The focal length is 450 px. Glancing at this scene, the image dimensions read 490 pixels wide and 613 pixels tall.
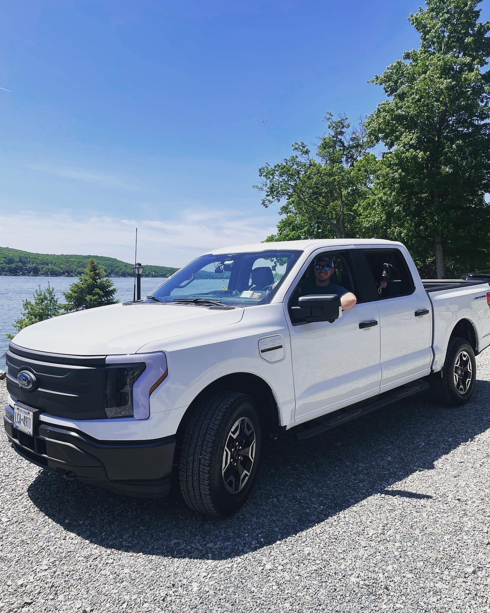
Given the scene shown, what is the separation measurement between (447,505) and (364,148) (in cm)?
4399

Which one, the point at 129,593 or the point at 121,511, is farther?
the point at 121,511

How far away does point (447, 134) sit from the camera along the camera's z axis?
28.1 metres

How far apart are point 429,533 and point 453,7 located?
116 ft

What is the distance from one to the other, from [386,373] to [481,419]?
1681 mm

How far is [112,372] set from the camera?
2655 mm

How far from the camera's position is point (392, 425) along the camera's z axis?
497 cm

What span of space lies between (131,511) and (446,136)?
30.5m

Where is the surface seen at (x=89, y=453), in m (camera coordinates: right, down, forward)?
(-0.92, 0.87, 2.69)

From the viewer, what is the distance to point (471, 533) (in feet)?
9.53

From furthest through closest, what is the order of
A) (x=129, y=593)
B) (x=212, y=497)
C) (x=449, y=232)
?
(x=449, y=232) → (x=212, y=497) → (x=129, y=593)

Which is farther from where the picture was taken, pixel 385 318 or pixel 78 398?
pixel 385 318

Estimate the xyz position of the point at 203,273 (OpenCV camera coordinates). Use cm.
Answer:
(-39, -31, 432)

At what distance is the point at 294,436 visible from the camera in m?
3.58

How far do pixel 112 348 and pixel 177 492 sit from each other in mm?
1389

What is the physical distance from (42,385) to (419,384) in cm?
393

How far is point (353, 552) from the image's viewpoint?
271cm

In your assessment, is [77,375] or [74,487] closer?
[77,375]

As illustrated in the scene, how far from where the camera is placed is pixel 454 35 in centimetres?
2925

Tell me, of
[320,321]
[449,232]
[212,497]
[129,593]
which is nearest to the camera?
[129,593]

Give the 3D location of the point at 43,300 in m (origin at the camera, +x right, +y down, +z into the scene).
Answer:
(-32.27, -0.98, 72.01)

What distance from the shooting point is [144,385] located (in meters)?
2.64

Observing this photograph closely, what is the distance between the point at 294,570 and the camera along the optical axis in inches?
100
